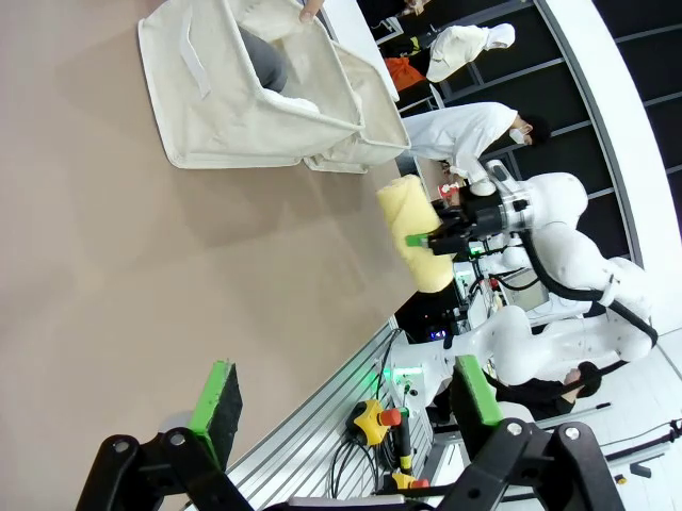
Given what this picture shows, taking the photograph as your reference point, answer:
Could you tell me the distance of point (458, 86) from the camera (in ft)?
11.869

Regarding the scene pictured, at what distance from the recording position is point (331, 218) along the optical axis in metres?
0.684

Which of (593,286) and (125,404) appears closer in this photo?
(125,404)

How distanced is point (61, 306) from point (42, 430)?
0.098m

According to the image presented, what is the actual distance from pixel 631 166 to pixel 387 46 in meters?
2.695

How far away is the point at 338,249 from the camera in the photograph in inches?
26.45

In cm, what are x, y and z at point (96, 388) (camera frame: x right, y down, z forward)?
(-19.2, 10.0, 25.1)

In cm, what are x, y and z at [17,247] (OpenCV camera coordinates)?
(-24.4, -1.1, 22.0)

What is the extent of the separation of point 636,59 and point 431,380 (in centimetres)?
390.2

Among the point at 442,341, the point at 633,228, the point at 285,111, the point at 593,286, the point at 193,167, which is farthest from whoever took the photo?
the point at 633,228

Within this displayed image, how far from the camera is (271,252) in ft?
1.648

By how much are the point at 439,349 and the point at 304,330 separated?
0.606 meters

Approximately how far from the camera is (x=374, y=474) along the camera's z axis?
0.813 metres

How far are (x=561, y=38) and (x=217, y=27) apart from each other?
4044 mm

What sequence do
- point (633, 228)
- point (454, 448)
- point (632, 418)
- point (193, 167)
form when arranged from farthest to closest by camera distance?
point (633, 228) → point (632, 418) → point (454, 448) → point (193, 167)

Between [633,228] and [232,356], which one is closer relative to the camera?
[232,356]

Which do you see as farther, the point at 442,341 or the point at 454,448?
the point at 454,448

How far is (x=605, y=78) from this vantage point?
9.256 feet

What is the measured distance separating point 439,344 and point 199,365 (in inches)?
31.67

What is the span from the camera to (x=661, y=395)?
7.707 ft

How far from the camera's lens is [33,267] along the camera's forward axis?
230 mm

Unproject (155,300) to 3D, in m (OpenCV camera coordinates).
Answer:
(-0.171, 0.036, 0.328)

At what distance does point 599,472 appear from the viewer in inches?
2.78
